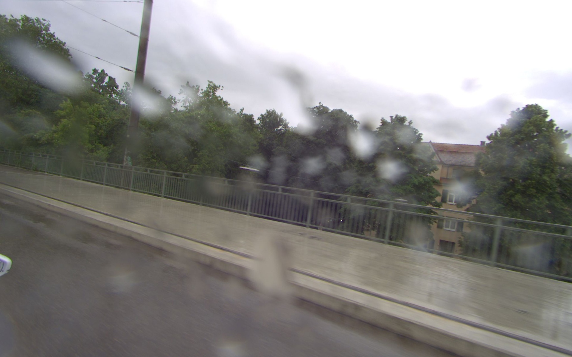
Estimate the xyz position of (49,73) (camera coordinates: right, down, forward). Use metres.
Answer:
(-25.44, -11.66, 31.43)

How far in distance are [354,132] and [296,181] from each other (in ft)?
37.5

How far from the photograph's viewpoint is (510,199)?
26.6 metres

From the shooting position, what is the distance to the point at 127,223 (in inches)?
270

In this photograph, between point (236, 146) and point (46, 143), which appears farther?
point (236, 146)

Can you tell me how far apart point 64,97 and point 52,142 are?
29.8ft

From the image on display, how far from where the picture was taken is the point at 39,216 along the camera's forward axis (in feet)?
24.2

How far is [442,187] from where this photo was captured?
1490 inches

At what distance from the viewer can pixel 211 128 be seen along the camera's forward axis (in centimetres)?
3017

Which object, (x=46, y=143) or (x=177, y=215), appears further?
(x=46, y=143)

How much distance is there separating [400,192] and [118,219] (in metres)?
23.4

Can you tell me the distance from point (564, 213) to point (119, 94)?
42.1 m

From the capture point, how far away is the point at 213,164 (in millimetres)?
23549

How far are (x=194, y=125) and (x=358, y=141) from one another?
30095 mm

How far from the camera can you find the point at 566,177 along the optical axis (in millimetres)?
23375

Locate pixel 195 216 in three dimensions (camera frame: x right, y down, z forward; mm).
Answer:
(-2857, 899, 9143)

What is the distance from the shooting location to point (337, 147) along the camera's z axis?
137ft

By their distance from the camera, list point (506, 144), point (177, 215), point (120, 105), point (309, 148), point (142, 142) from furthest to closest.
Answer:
point (309, 148) → point (120, 105) → point (506, 144) → point (142, 142) → point (177, 215)

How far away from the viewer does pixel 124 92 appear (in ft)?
104

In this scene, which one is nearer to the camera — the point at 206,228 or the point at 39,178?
the point at 206,228

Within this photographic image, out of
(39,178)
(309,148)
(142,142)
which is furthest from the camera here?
(309,148)

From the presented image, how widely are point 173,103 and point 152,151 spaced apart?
1416 centimetres

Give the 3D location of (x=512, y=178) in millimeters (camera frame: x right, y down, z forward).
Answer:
(18574, -646, 24196)
